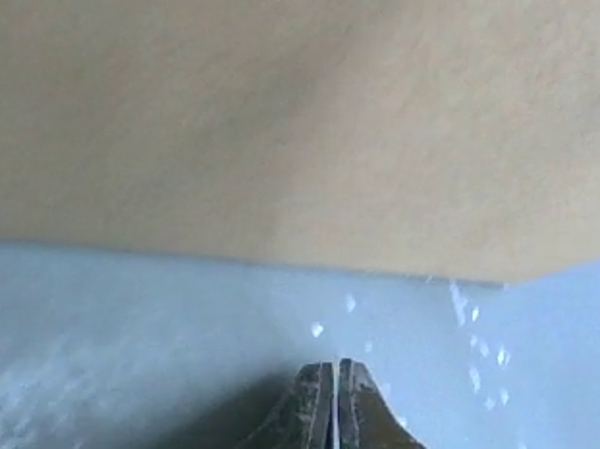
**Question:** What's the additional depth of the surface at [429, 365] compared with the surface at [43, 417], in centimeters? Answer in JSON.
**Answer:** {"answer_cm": 6.1}

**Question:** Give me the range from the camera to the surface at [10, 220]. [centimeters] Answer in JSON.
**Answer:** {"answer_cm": 11.5}

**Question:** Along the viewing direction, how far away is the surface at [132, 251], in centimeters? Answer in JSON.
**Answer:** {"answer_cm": 13.9}

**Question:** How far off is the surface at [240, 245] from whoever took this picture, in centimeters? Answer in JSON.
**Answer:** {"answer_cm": 14.0}

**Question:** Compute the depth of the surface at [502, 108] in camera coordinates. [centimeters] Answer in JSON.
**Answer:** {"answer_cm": 9.8}

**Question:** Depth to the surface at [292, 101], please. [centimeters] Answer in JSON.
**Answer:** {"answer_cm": 8.9}

